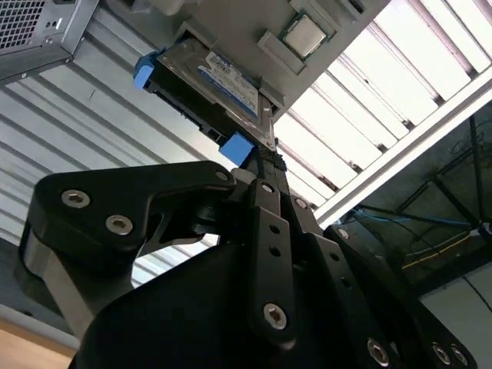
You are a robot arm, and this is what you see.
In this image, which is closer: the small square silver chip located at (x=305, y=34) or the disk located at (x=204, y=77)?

Pretty sure it's the disk.

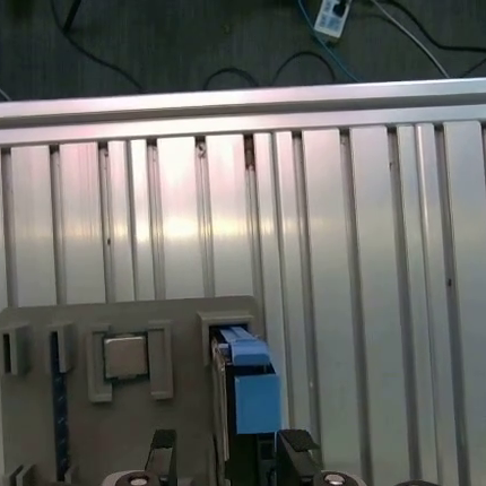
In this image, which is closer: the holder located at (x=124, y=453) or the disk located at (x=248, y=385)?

Pretty sure it's the disk.

